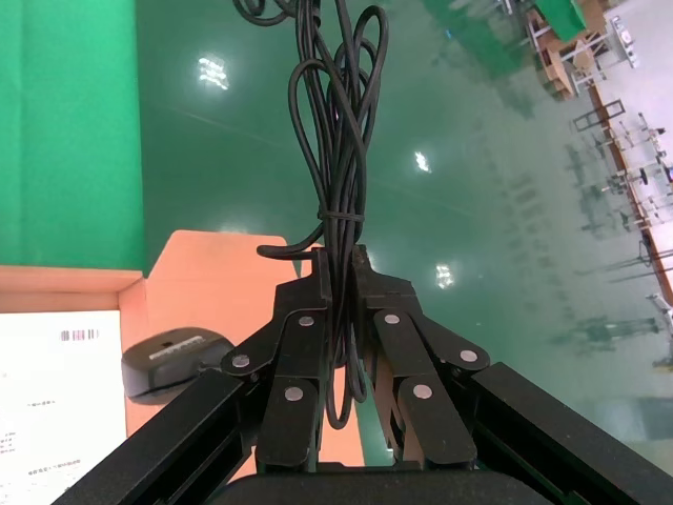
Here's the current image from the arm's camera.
Say the depth of point (143,189).
Answer: 50.8 cm
please estimate depth for point (303,440)
Answer: 7.8 cm
camera to point (14,61) distance pls
Answer: 43.8 cm
Compute the depth of point (87,31) in camera coordinates.
Answer: 51.4 cm
Give me the range from the camera to point (117,266).
Answer: 45.3 cm
Report the depth value at point (57,461).
Answer: 35.8 cm
depth from camera for point (196,88)
Answer: 61.6 cm
Distance between point (196,88) and point (143,189) please
Answer: 18.8 cm
